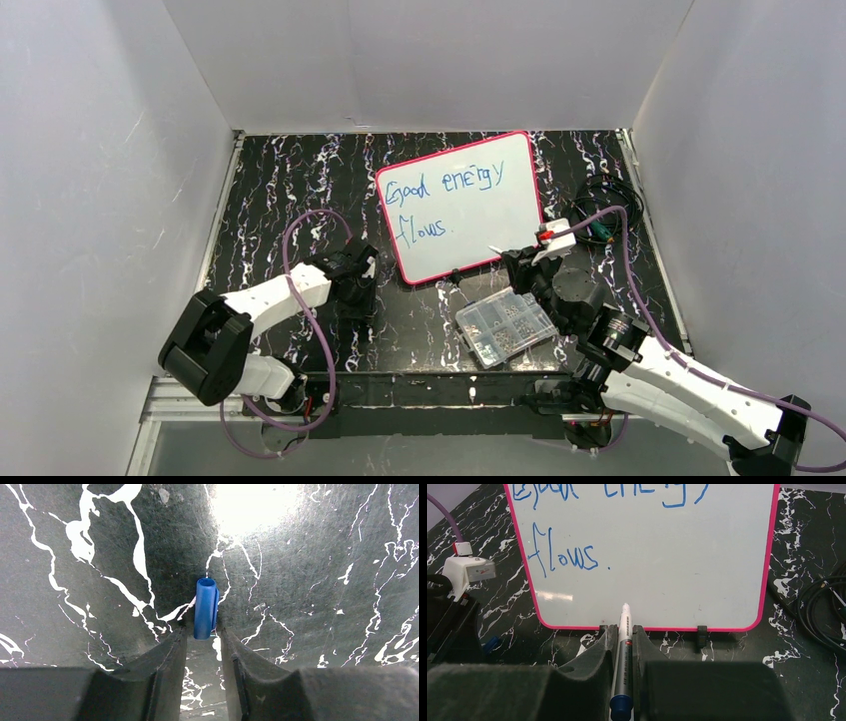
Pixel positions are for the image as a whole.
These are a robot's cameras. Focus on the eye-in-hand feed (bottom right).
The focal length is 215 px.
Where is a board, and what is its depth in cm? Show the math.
Position in the image: (674, 573)
Edges: (522, 557), (769, 557)
Apparent span = 769 - 522 = 247 px
Physical span: about 34.8 cm
Depth = focal length * physical span / apparent span = 215 * 34.8 / 247 = 30.3 cm
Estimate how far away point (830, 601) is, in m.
0.349
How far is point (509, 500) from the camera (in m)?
0.299
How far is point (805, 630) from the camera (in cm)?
32.9
